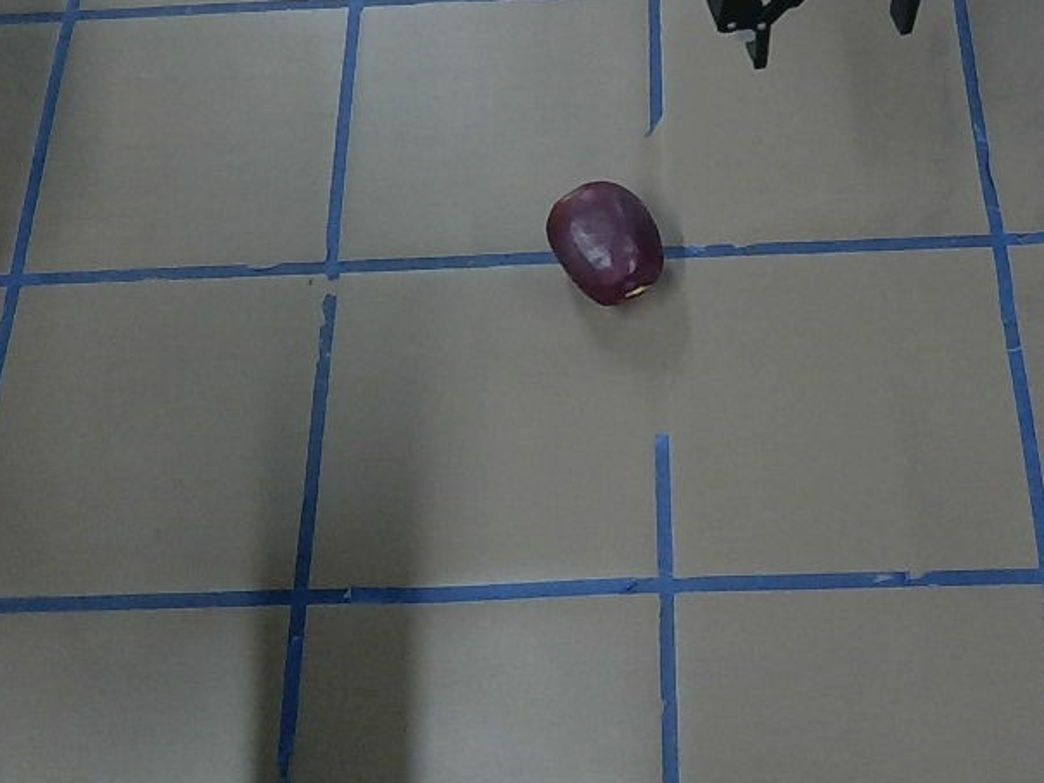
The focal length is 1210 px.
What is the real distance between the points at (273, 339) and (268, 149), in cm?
16.3
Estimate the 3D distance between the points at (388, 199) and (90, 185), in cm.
23.8
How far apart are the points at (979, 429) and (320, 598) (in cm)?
45.4
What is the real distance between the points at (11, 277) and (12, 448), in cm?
13.7
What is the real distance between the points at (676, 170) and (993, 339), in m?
0.260
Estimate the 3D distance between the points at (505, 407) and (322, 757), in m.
0.250
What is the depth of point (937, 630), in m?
0.767
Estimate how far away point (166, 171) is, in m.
0.939
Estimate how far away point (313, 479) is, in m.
0.829
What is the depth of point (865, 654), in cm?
76.3
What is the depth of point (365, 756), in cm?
75.0
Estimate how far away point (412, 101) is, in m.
0.950
